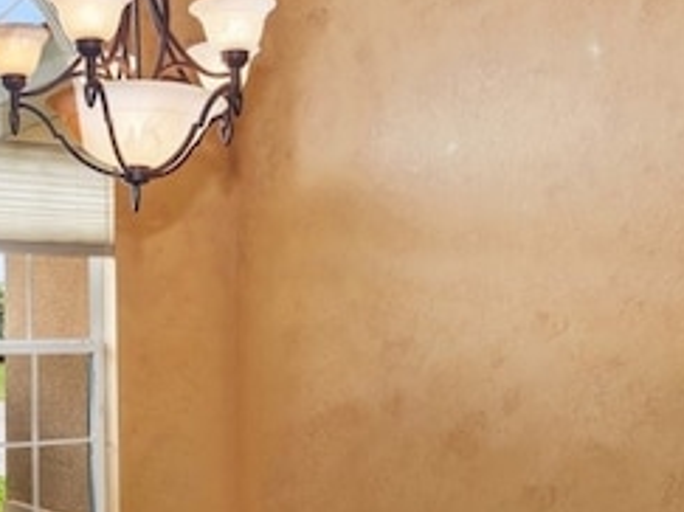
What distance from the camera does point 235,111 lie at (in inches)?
91.7

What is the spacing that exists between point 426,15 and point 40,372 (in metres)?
1.96

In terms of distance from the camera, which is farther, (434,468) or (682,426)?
(434,468)

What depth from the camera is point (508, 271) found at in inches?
137

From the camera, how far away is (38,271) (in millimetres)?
4128

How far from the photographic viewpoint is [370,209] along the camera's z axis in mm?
3923

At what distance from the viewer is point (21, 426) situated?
4.00 meters

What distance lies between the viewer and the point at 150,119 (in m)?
2.16

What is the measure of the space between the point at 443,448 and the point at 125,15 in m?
1.95

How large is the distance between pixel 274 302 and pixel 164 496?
2.92ft

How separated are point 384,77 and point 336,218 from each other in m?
0.53

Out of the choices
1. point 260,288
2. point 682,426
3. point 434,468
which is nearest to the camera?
point 682,426

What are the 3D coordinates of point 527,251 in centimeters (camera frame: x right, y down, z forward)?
(56, -1, 342)

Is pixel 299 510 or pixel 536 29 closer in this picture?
pixel 536 29

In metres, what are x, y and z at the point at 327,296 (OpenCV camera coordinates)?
(-0.06, 0.16, 4.07)

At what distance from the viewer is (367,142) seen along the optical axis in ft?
12.9

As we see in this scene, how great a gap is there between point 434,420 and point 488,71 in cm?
115

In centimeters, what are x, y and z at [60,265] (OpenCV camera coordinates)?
(-112, 4, 418)

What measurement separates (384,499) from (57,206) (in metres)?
1.61

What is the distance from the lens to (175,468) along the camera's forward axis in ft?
13.9

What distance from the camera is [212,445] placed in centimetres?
436

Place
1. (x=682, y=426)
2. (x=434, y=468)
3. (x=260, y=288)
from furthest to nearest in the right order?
1. (x=260, y=288)
2. (x=434, y=468)
3. (x=682, y=426)

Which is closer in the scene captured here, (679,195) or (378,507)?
(679,195)
